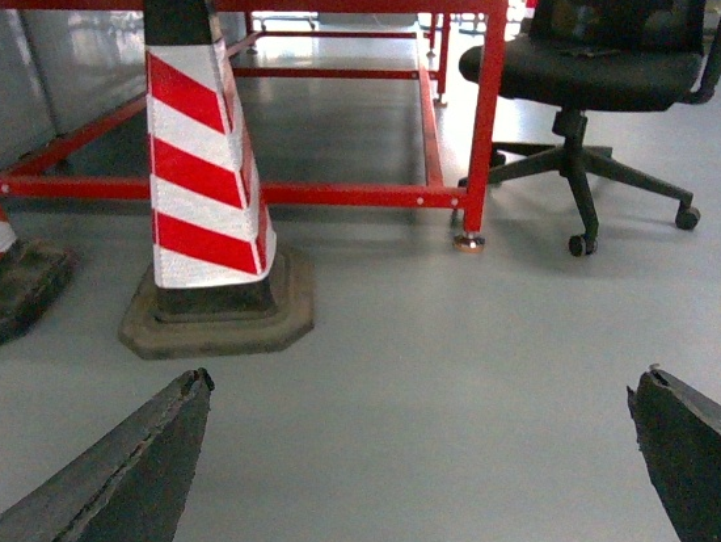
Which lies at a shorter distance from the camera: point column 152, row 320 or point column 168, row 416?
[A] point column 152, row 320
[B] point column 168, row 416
B
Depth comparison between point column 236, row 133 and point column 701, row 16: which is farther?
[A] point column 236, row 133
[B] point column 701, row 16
B
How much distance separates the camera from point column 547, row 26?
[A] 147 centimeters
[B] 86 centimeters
A
